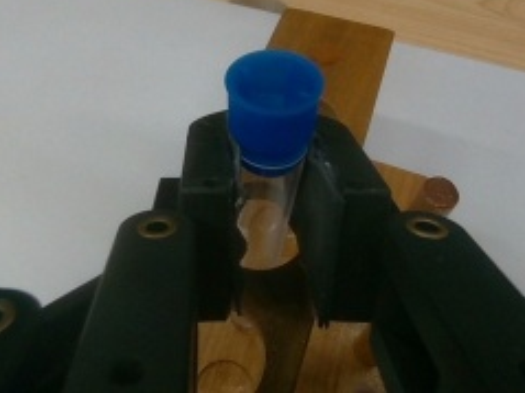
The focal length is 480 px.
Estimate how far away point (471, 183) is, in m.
0.21
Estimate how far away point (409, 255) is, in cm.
6.3
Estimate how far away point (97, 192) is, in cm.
21.4
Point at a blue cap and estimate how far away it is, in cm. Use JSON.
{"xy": [273, 80], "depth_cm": 6.8}
